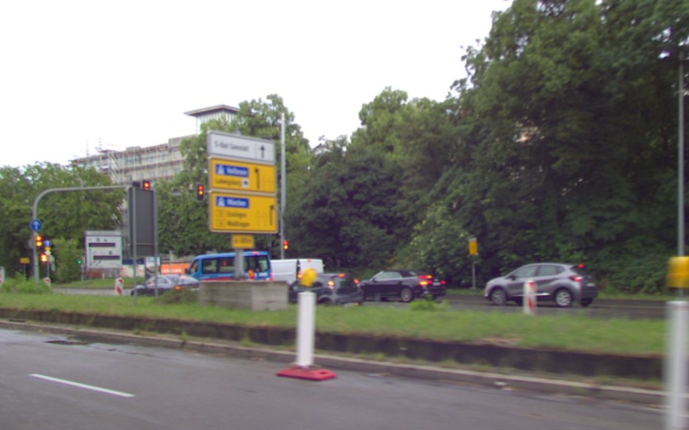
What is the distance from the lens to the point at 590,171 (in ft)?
107

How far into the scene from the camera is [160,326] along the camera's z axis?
15.3 meters

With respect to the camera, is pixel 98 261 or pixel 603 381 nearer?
pixel 603 381

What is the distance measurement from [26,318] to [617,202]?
985 inches

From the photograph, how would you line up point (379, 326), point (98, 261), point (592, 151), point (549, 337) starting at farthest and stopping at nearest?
point (98, 261)
point (592, 151)
point (379, 326)
point (549, 337)

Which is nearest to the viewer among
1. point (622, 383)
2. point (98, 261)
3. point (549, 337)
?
point (622, 383)

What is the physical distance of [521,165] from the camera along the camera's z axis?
38.5 meters

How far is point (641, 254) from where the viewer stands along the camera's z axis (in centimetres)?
3005

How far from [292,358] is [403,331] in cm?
204

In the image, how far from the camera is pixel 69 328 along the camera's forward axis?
60.8ft

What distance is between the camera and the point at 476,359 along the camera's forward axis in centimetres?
950

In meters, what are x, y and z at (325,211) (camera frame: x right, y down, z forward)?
(-1.19, -0.18, 41.27)

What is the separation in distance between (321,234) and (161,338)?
86.8 feet

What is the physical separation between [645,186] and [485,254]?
9504mm

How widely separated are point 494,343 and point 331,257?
33172 millimetres

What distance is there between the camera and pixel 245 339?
13.2m

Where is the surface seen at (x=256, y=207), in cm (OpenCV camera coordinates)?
(-232, -17, 1748)

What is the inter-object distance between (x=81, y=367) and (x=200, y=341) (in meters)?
2.95

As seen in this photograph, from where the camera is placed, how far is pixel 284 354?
11938 millimetres

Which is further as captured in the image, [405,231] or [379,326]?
[405,231]

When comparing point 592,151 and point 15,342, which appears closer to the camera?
point 15,342

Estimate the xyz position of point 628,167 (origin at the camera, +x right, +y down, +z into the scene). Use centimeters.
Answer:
(1622, -262, 3724)

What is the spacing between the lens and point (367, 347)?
11.0m
